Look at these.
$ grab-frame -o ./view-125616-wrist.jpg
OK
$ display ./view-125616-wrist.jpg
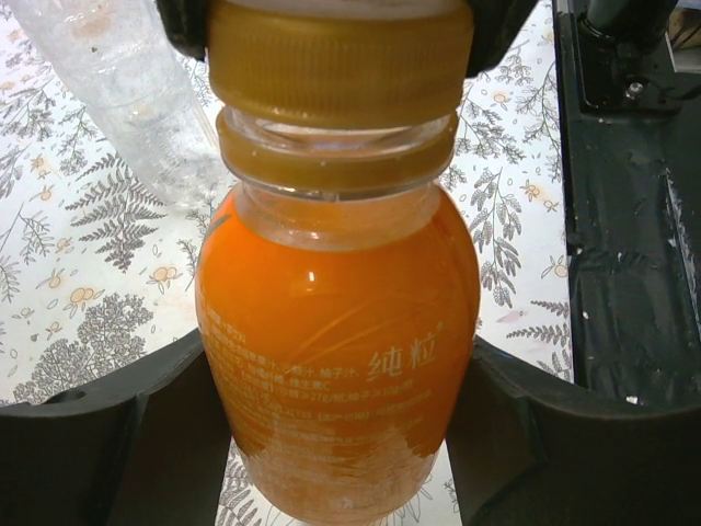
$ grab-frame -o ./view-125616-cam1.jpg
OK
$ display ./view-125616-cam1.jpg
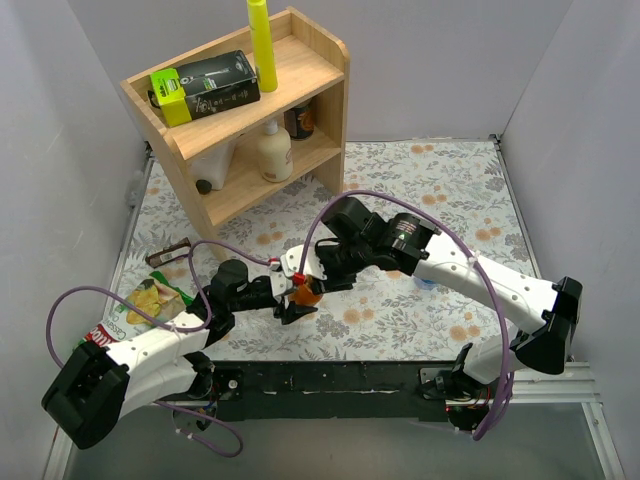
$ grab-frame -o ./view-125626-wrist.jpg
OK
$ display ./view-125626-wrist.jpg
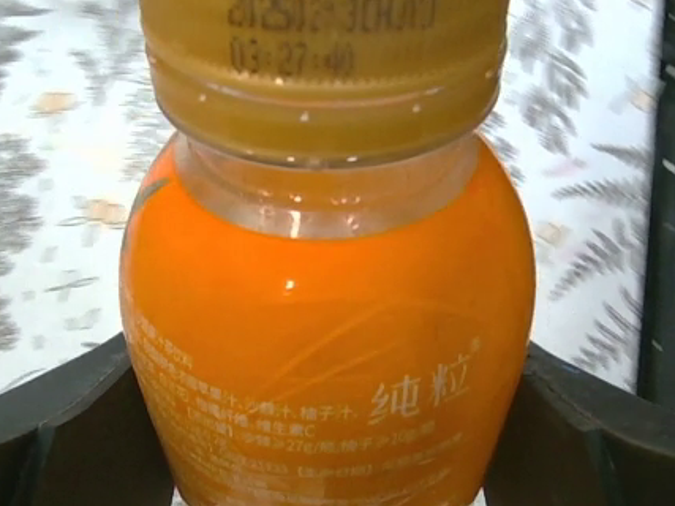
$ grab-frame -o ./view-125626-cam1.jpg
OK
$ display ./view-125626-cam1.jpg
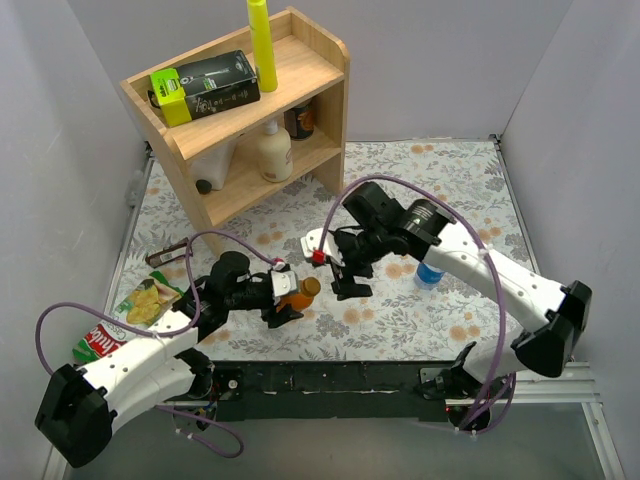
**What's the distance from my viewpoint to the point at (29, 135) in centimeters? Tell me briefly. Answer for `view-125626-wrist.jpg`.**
About 28 centimetres from the camera.

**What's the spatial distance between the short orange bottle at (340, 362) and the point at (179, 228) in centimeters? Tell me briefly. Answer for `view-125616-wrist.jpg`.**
Approximately 28 centimetres.

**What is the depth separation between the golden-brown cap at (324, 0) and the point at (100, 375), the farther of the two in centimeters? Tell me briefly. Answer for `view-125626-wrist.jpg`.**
The gap is 4 centimetres.

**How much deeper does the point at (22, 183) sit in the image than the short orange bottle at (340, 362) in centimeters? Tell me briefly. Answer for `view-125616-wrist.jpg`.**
Just about 29 centimetres.

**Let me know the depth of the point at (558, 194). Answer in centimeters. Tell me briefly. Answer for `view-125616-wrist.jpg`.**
Somewhere near 30 centimetres.

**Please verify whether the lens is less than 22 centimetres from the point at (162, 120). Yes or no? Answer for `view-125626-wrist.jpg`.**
no

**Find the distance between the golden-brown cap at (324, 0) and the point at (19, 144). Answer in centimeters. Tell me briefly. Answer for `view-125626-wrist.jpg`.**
Around 28 centimetres, point to point.

